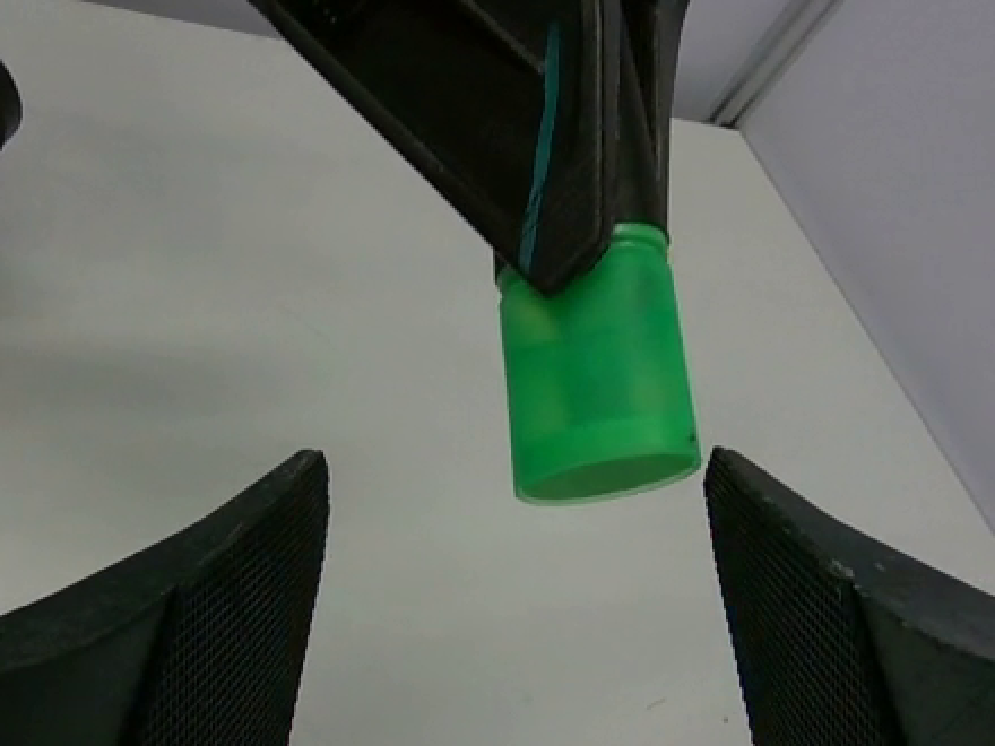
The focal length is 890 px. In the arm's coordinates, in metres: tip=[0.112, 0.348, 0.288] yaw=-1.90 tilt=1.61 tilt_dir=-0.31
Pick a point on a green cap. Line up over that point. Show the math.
Green cap: pixel (602, 410)
Spot straight below the gripper: (513, 479)
Offset right in the image ≈ -0.007 m, after correcting for the viewing angle (in raw pixels, the point is right of the landing spot)
Offset up in the image ≈ -0.015 m, after correcting for the viewing angle (in raw pixels, the point is above the landing spot)
Image right, in the arm's axes = (cos(yaw), sin(yaw)) = (cos(-1.90), sin(-1.90)) = (-0.323, -0.946)
Image up, in the arm's axes = (-sin(yaw), cos(yaw)) = (0.946, -0.323)
Move = offset right * image right + offset up * image up = -0.007 * (-0.323, -0.946) + (-0.015) * (0.946, -0.323) = (-0.012, 0.011) m
Goal = tip + move = (0.112, 0.348) + (-0.012, 0.011) = (0.100, 0.359) m
Length of the move = sqrt((-0.012)^2 + 0.011^2) = 0.016 m
Lined up already (within 0.02 m)? 0.016 < 0.02, so yes
